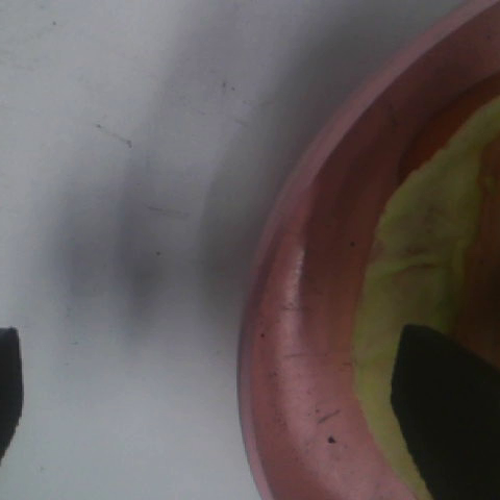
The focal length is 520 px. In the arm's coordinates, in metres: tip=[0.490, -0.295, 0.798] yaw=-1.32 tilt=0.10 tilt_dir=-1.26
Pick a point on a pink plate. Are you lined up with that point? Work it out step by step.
Pink plate: pixel (336, 176)
Where the gripper would land: (191, 284)
Error right in the image ≈ 0.039 m
Error up in the image ≈ 0.035 m
Image right, in the arm's axes = (cos(yaw), sin(yaw)) = (cos(-1.32), sin(-1.32)) = (0.248, -0.969)
Image up, in the arm's axes = (-sin(yaw), cos(yaw)) = (0.969, 0.248)
Move = error right · image right + error up · image up = 0.039 · (0.248, -0.969) + 0.035 · (0.969, 0.248) = (0.044, -0.029) m
Target = tip + move = (0.490, -0.295) + (0.044, -0.029) = (0.534, -0.324) m
Length of the move = √(0.044² + (-0.029)²) = 0.053 m
Lined up (within 0.02 m)? 0.053 ≥ 0.02, so no
